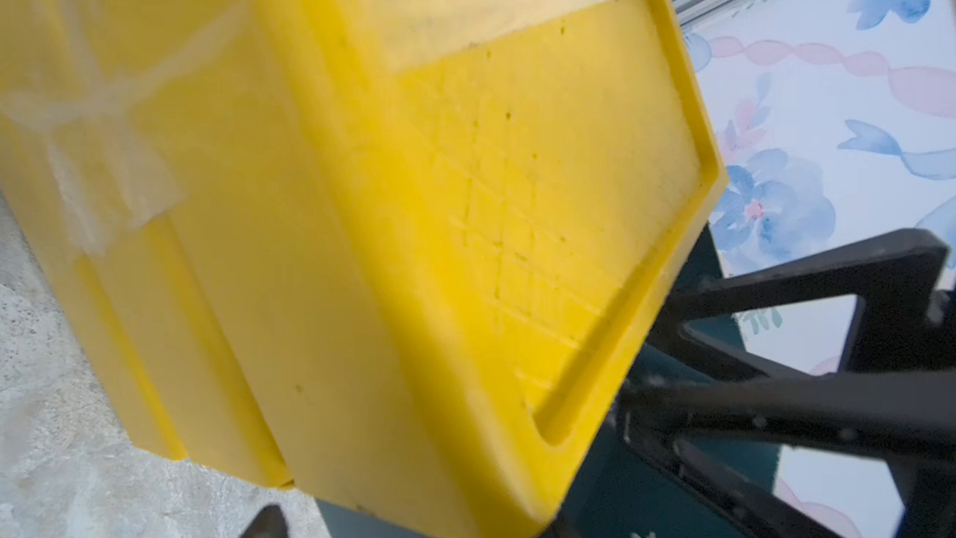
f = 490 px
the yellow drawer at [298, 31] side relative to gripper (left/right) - left
